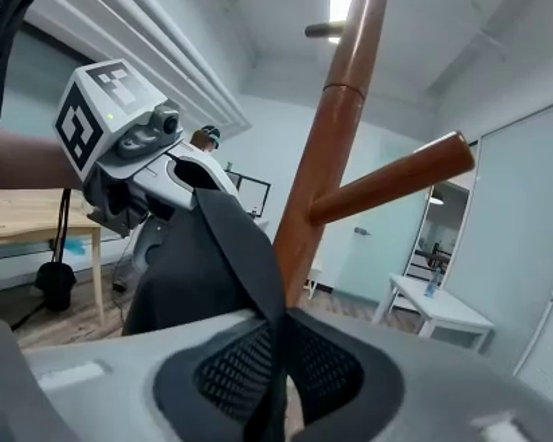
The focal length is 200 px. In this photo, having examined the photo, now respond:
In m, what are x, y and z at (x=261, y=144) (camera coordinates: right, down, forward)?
(-0.234, -1.144, 2.902)

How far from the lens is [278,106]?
2808 mm

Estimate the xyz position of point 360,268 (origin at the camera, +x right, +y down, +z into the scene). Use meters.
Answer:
(1.186, 0.676, 2.725)

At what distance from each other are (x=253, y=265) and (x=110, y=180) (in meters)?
0.134

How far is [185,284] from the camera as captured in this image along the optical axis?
4.49 inches

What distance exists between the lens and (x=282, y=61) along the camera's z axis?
107.52 inches

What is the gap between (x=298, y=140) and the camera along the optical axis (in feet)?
9.119

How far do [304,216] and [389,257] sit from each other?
301.7 centimetres

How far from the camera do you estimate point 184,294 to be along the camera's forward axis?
0.113m

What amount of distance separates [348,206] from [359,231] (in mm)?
2794

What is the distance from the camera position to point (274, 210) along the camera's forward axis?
2.916m

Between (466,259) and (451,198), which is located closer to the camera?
(466,259)

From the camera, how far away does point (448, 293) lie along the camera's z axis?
1.474 metres

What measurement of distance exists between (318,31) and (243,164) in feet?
9.575

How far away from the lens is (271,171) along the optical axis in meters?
2.890

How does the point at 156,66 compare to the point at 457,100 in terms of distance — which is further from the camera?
the point at 457,100

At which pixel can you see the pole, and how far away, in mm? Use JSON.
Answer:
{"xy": [336, 110], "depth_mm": 127}

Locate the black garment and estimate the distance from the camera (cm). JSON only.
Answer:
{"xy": [236, 247], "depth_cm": 11.5}

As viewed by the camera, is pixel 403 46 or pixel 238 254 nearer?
pixel 238 254
